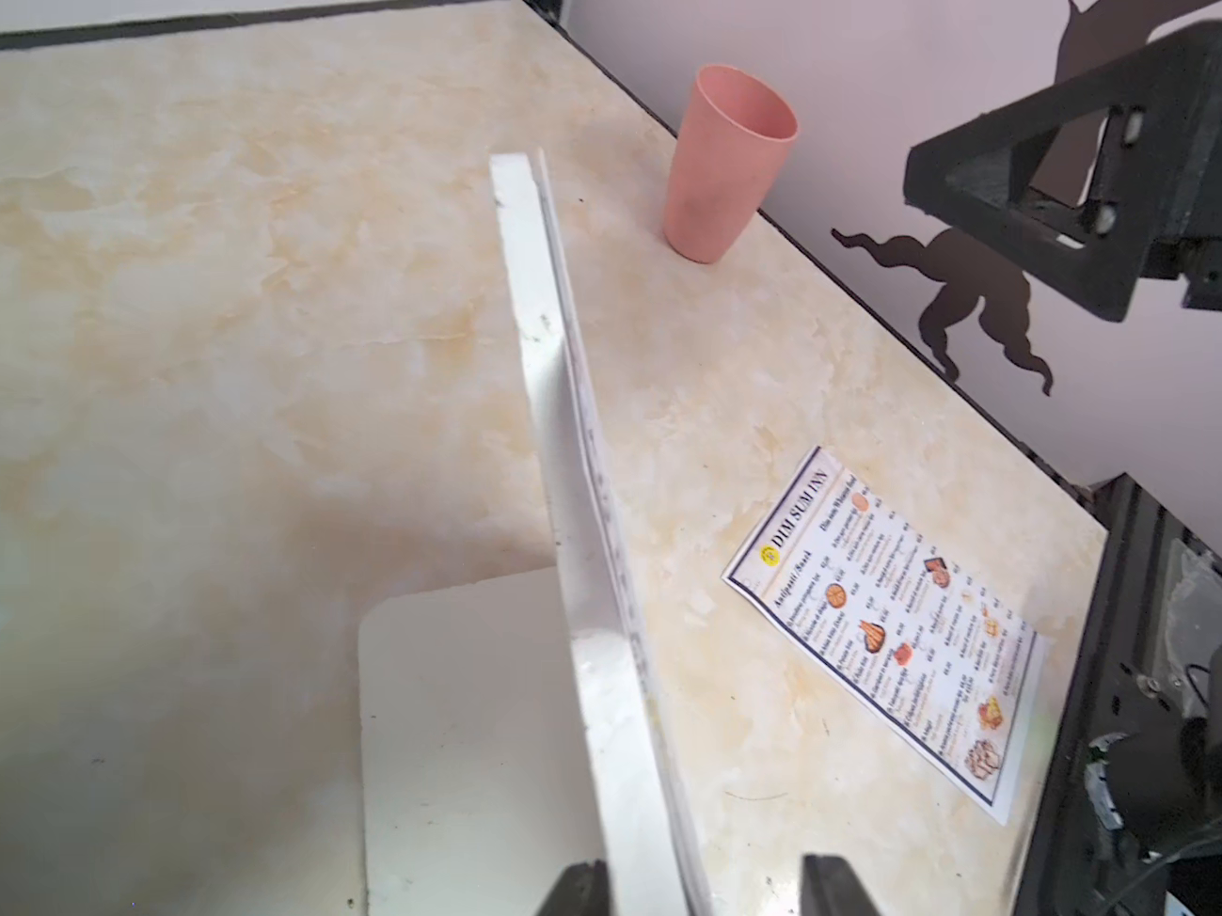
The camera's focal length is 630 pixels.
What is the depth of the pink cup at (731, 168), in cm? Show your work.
Actual size ≈ 7.0 cm
Opposite edges: (675, 152), (772, 181)
Size in pixels = √((772 - 675)² + (181 - 152)²) = 101 px
Distance = focal length × actual size / size in pixels = 630 × 7.0 / 101 = 43.7 cm
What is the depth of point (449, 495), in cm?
32.5
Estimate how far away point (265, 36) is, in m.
0.43
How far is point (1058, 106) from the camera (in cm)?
17.9
